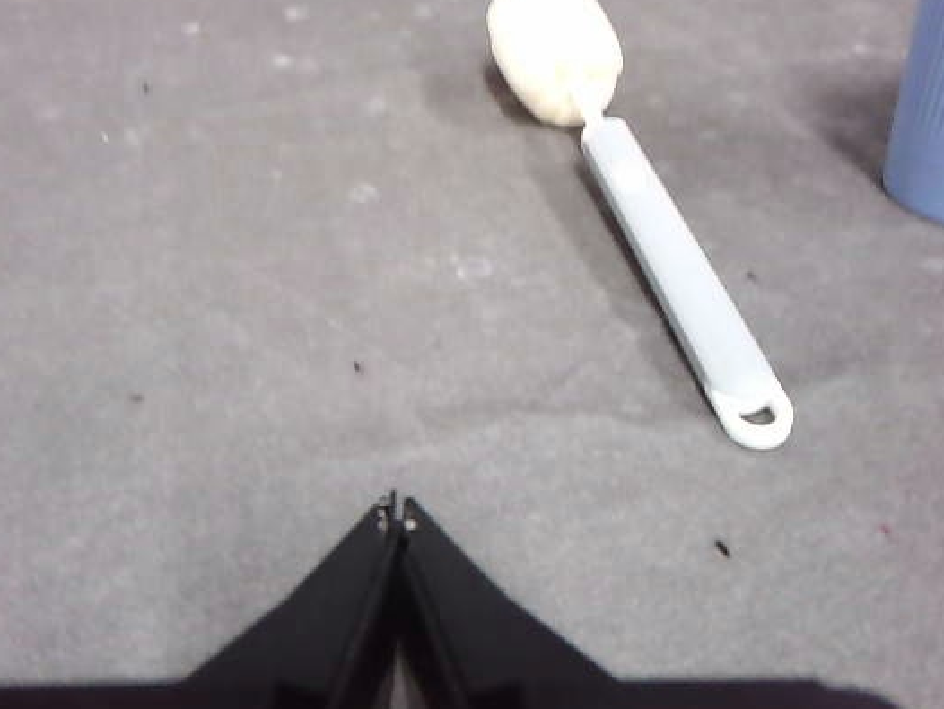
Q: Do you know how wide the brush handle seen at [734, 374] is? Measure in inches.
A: roughly 0.8 in
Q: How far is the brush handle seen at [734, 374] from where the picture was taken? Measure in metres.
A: roughly 0.243 m
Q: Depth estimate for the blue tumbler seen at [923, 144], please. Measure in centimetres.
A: roughly 30.1 cm
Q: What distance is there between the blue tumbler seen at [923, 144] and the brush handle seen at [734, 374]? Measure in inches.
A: roughly 5.5 in
